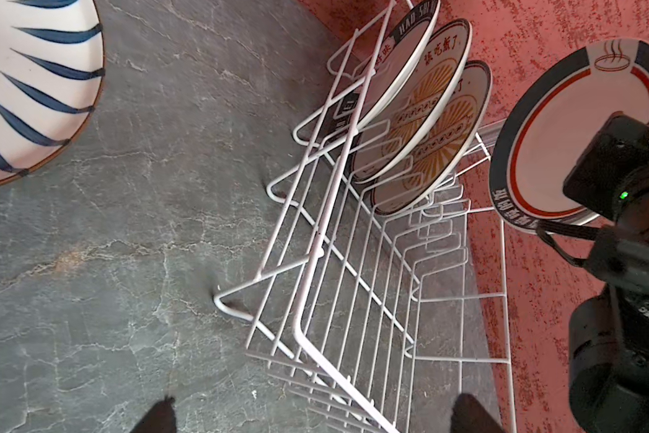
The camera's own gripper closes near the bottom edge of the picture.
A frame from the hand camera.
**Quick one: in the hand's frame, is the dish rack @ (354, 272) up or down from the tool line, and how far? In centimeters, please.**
Down by 18.8cm

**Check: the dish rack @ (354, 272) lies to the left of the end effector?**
Nope

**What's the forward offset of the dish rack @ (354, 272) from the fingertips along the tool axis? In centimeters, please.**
29.0cm

